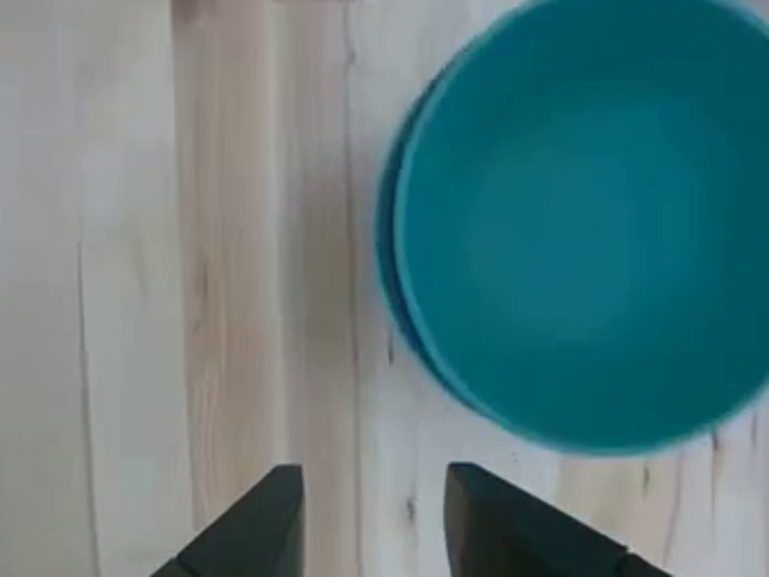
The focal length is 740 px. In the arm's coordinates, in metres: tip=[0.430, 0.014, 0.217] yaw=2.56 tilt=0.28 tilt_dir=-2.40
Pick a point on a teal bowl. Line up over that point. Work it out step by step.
Teal bowl: pixel (620, 211)
Spot straight below the gripper: (290, 361)
Gap right in the picture ≈ 0.127 m
Gap up in the picture ≈ 0.063 m
Picture right, in the arm's axes = (cos(yaw), sin(yaw)) = (cos(2.56), sin(2.56)) = (-0.836, 0.549)
Picture up, in the arm's axes = (-sin(yaw), cos(yaw)) = (-0.549, -0.836)
Move = gap right * picture right + gap up * picture up = 0.127 * (-0.836, 0.549) + 0.063 * (-0.549, -0.836) = (-0.141, 0.017) m
New position = tip + move = (0.430, 0.014) + (-0.141, 0.017) = (0.289, 0.031) m
Length of the move = sqrt((-0.141)^2 + 0.017^2) = 0.142 m
Lined up to begin with (within 0.02 m)? 0.142 >= 0.02, so no
